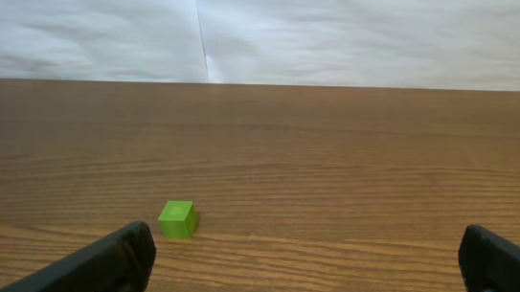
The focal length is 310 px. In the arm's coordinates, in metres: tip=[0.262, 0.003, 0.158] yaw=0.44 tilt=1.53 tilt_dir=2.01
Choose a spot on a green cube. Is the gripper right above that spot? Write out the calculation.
Green cube: pixel (177, 219)
Where the gripper would land: below the image
Offset right in the image ≈ -0.123 m
Offset up in the image ≈ 0.144 m
Image right, in the arm's axes = (cos(yaw), sin(yaw)) = (cos(0.44), sin(0.44)) = (0.905, 0.426)
Image up, in the arm's axes = (-sin(yaw), cos(yaw)) = (-0.426, 0.905)
Move = offset right × image right + offset up × image up = -0.123 × (0.905, 0.426) + 0.144 × (-0.426, 0.905) = (-0.173, 0.078) m
Goal = tip + move = (0.262, 0.003) + (-0.173, 0.078) = (0.089, 0.081) m
Distance to move = √((-0.173)² + 0.078²) = 0.190 m
Lined up (within 0.02 m)? 0.190 ≥ 0.02, so no
